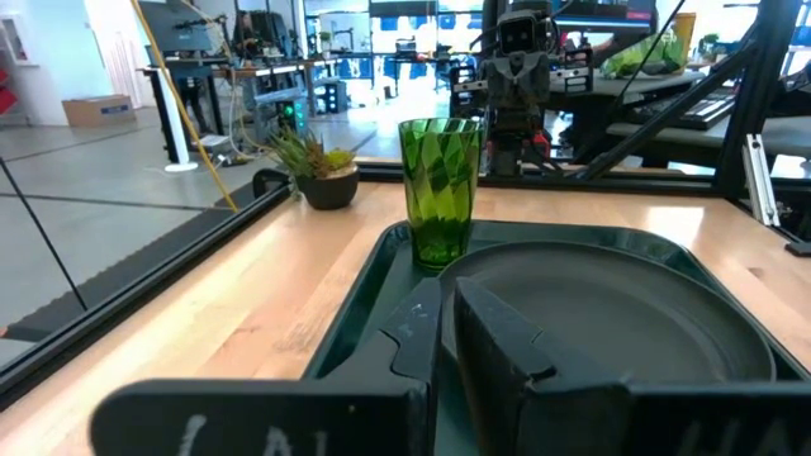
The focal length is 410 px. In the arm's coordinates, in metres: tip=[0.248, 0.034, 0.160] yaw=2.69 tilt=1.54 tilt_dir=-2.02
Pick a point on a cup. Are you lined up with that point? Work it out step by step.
Cup: at (440, 141)
Spot straight below the gripper: below the picture
Gap right in the picture: about 0.019 m
Gap up in the picture: about 0.319 m
Picture right, in the arm's axes = (cos(yaw), sin(yaw)) = (cos(2.69), sin(2.69)) = (-0.900, 0.436)
Picture up, in the arm's axes = (-sin(yaw), cos(yaw)) = (-0.436, -0.900)
Move = gap right * picture right + gap up * picture up = 0.019 * (-0.900, 0.436) + 0.319 * (-0.436, -0.900) = (-0.156, -0.279) m
Target = tip + move = (0.248, 0.034) + (-0.156, -0.279) = (0.092, -0.245) m
Distance to move = sqrt((-0.156)^2 + (-0.279)^2) = 0.320 m
Lined up (within 0.02 m)? 0.320 >= 0.02, so no
